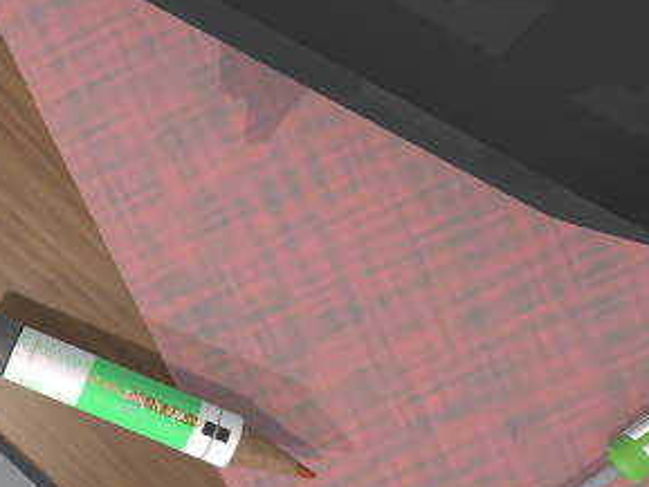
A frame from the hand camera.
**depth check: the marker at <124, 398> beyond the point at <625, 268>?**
no

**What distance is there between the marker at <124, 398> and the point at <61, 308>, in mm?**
40mm

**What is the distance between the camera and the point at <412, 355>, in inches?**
12.4in

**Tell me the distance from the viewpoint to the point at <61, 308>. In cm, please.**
29.3cm

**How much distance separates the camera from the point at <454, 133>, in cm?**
24.7cm

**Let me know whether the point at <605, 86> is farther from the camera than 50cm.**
no

